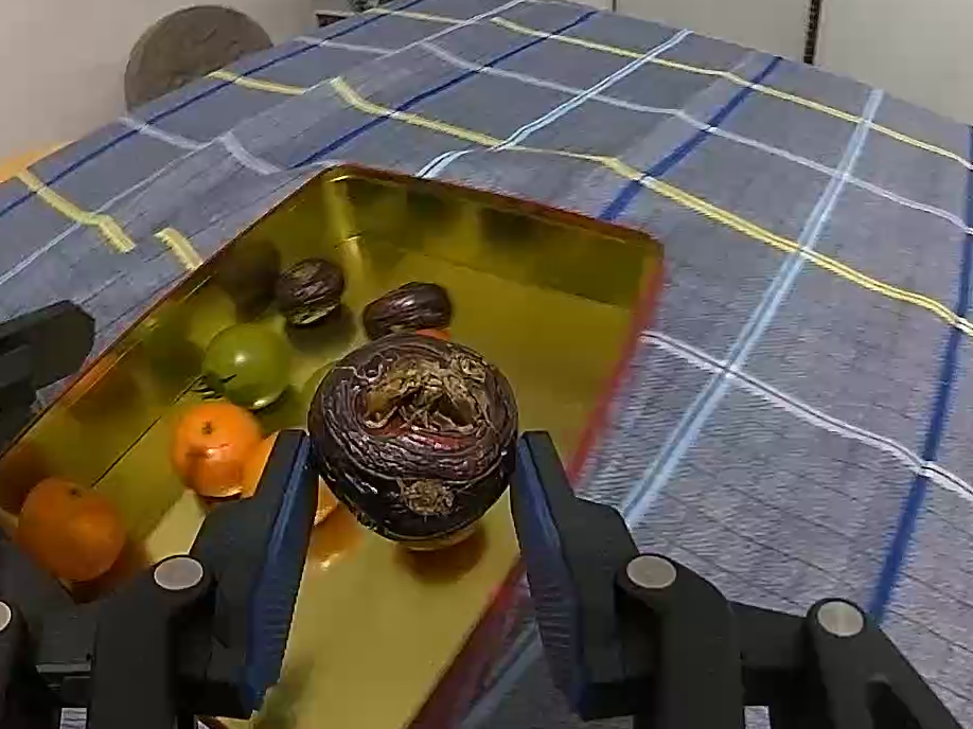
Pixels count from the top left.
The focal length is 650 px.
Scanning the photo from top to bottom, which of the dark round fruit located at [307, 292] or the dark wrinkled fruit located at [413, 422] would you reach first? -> The dark round fruit.
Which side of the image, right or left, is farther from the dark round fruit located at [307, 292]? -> Right.
